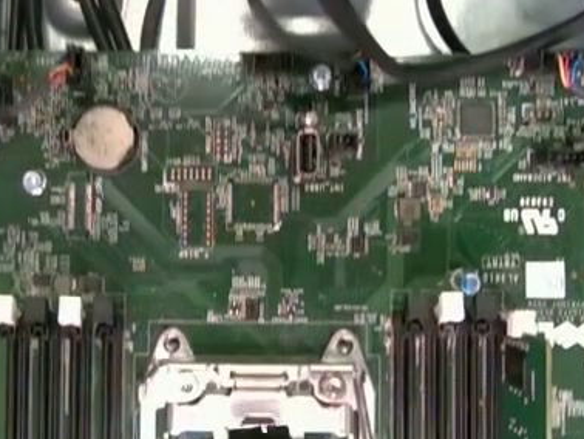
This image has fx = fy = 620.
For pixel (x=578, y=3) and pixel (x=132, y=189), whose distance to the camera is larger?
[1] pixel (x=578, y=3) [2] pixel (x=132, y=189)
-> [1]
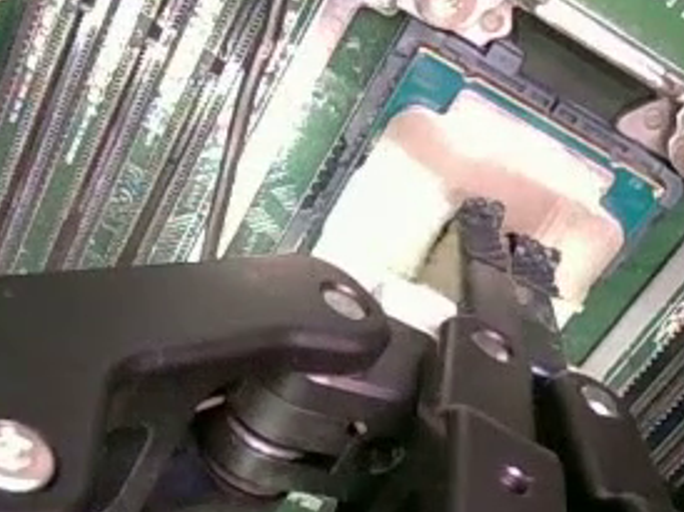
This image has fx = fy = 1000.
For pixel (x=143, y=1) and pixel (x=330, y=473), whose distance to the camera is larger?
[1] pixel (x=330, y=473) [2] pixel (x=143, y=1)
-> [2]
